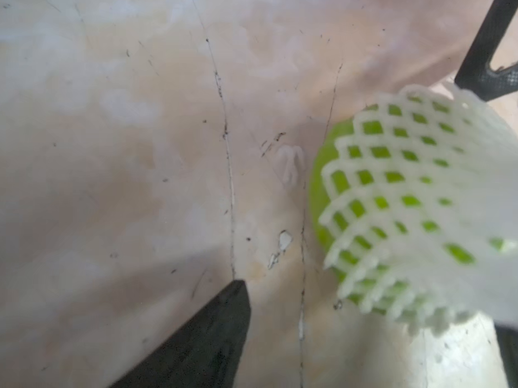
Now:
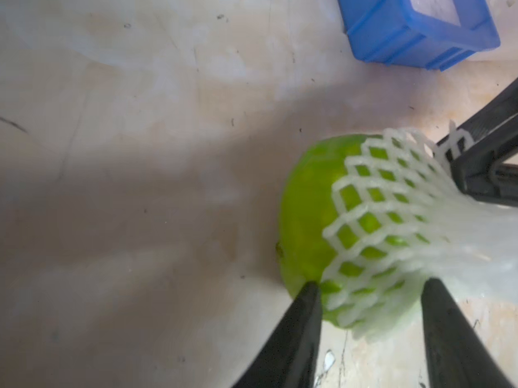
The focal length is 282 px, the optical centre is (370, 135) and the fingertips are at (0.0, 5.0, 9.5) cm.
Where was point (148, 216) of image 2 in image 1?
[59, 148]
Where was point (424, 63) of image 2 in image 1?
out of view
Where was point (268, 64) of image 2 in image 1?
out of view
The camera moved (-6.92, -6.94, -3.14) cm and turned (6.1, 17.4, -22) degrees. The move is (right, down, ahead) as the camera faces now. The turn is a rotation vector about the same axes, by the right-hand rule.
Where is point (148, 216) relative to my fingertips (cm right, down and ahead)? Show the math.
Same point in image 1: (59, 148)
Lens distortion: small
Without the rotation = (59, 148) rotated by (-6.1, -17.4, 22) degrees = (-201, -12)
Shift in x = -201 - 148 = -349 px
Pixels from centre = -201 - 370 = -571 px
Depth = (focal length * move right - pixels from centre * move ahead) / shift = (282 * (-6.92) - (-571) * (-3.14)) / (-349) = (-1951.44 - 1792.94) / (-349) = -3744.38 / (-349) = 10.7 cm
Right of the camera ≈ -8.4 cm
Down from the camera ≈ 2.9 cm
From the fingertips = (right, down, depth) - fingertips = (-8.4, 2.9, 10.7) - (0.0, 5.0, 9.5) = (-8.4, -2.1, 1.2) cm
Would the fingertips close on that exact spot? no
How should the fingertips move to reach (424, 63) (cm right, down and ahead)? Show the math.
Same point in image 1: out of view, so can't triangulate
Depth ≈ 25.2 cm
Right of the camera ≈ 4.9 cm
Down from the camera ≈ -6.1 cm
From the fingertips = (right, down, depth) - fingertips = (4.9, -6.1, 25.2) - (0.0, 5.0, 9.5) = (4.9, -11.1, 15.7) cm
Would the fingertips close on that exact spot? no
